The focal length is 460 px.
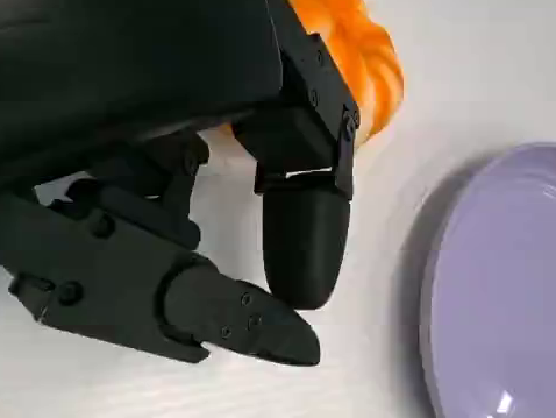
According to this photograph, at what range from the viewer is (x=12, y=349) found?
161mm

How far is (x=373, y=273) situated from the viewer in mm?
222

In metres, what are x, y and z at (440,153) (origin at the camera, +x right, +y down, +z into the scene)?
(0.088, -0.030, 0.247)

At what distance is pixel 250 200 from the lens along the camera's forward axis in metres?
0.20

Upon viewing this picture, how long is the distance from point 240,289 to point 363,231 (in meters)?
0.13

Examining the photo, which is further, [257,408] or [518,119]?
[518,119]

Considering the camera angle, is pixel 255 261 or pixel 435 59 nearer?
pixel 255 261

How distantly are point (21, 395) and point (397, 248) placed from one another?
171 mm

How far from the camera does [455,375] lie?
0.744 ft

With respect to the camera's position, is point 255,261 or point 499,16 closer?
point 255,261

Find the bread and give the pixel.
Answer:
(358, 44)

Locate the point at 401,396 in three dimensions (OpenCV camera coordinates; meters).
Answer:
(0.060, 0.092, 0.220)

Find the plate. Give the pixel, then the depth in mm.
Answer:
(539, 319), 257 mm

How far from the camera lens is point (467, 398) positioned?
22.7 cm

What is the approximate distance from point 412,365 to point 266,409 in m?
0.08

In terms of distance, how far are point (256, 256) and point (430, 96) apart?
13.4 cm

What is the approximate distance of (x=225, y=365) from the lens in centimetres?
18.9

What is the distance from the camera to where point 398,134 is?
0.780 feet

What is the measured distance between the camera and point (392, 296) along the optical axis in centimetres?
22.5
